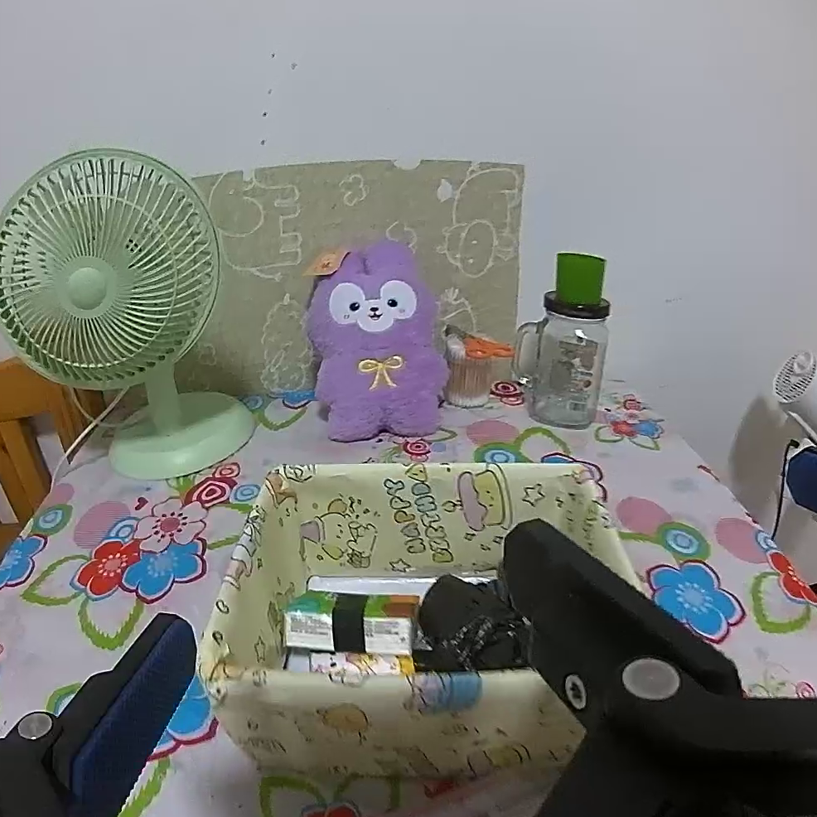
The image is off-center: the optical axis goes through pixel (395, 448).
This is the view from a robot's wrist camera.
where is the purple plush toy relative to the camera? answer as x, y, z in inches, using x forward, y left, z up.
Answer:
(19.7, 1.2, 6.3)
